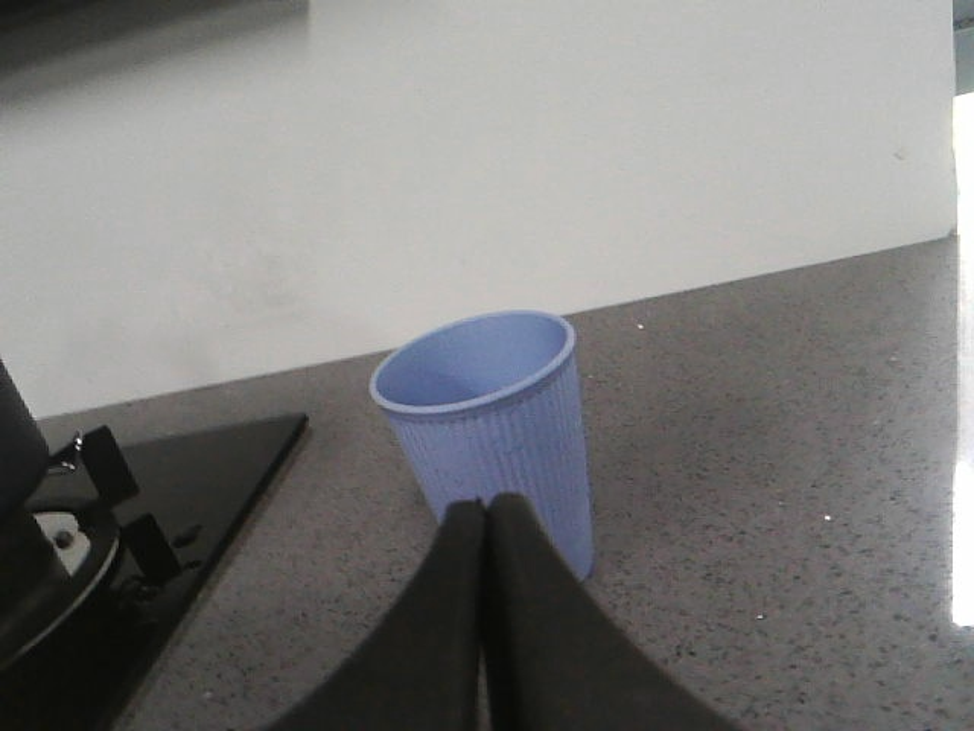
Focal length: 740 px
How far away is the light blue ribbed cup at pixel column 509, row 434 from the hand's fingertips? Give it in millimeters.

About 143 millimeters straight-line.

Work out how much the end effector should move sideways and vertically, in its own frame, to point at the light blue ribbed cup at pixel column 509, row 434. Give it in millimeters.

Go 7 millimeters right and 48 millimeters down.

